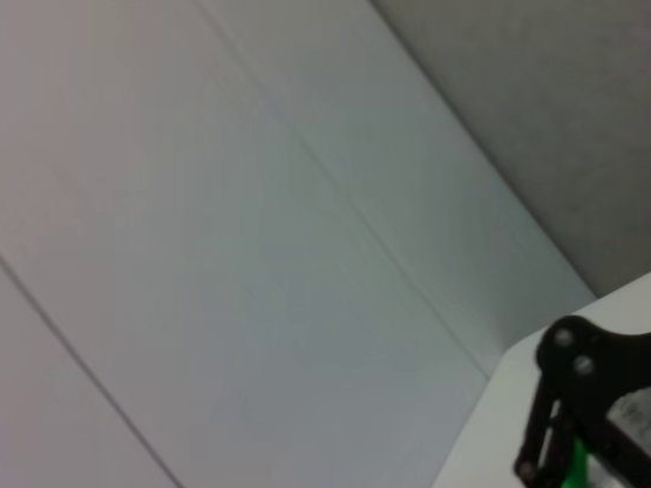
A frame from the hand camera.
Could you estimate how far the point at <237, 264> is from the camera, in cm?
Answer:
About 57.2 cm.
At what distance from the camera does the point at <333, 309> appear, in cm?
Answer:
Estimated at 62.4 cm.
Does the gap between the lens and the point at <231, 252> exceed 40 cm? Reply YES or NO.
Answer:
YES
